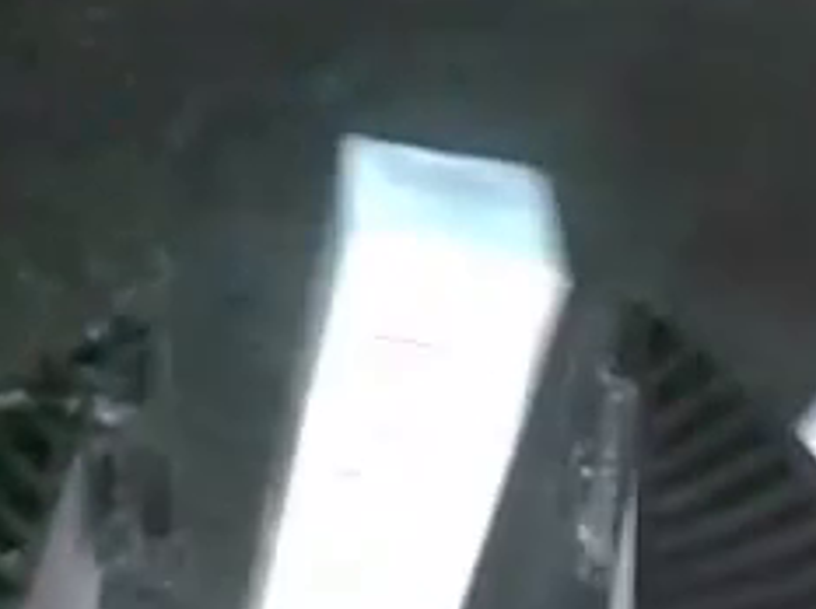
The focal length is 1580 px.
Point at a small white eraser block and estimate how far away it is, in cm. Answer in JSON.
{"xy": [400, 470], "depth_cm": 13.6}
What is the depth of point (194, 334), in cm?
14.8
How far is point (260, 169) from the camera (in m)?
0.14
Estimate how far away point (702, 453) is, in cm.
11.1
